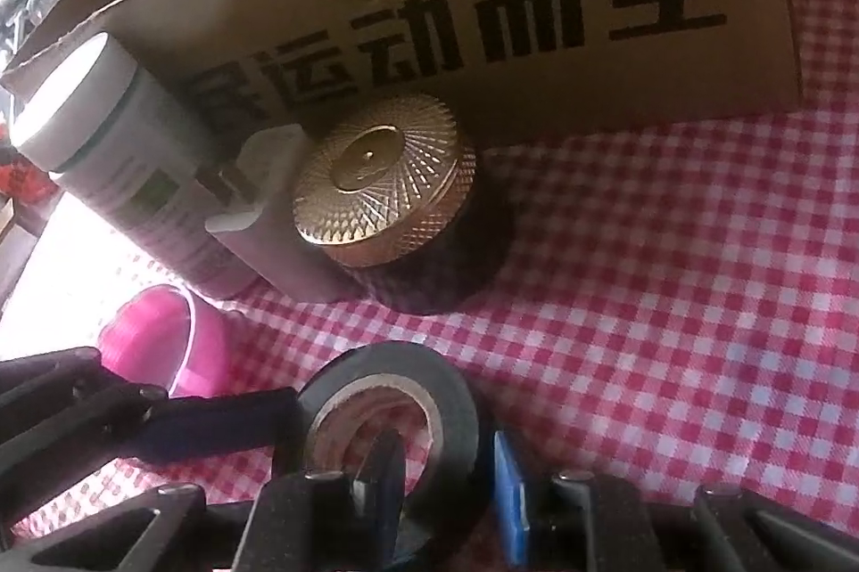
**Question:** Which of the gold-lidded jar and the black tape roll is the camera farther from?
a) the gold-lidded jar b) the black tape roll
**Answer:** a

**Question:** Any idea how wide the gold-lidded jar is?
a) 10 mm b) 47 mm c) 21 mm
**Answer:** b

